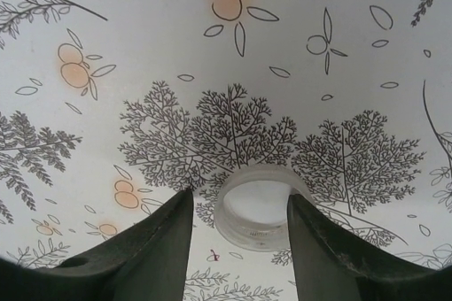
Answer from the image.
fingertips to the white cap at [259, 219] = 1.7 centimetres
